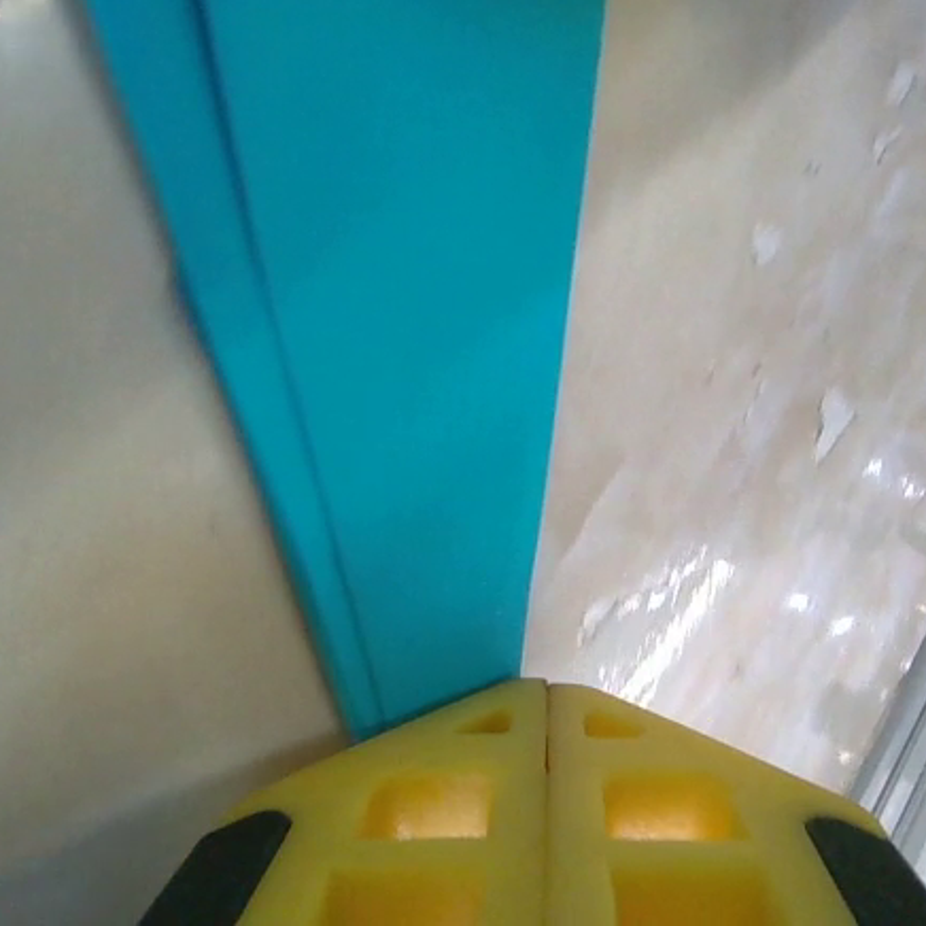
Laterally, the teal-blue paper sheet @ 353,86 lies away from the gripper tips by 0.015 m to the left.
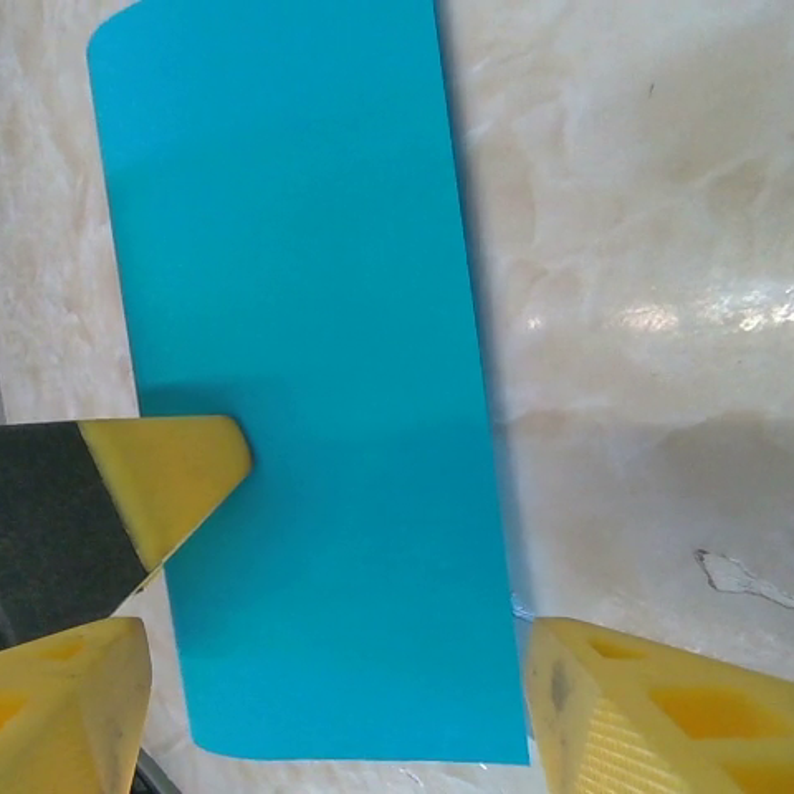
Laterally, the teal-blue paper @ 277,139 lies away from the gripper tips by 0.015 m to the left.
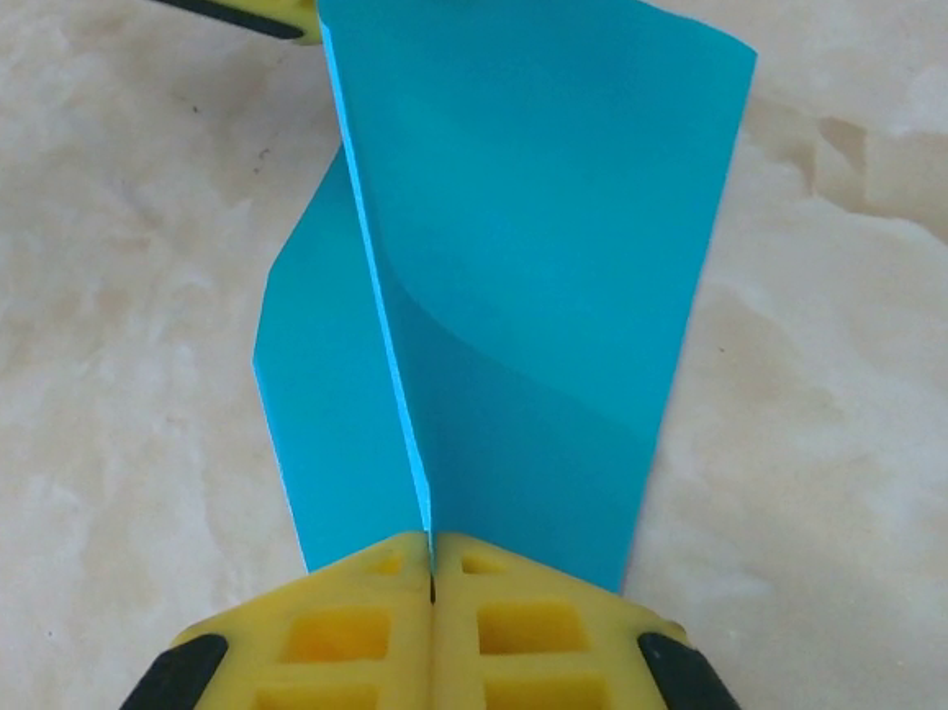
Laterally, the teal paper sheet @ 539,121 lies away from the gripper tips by 0.024 m to the right.
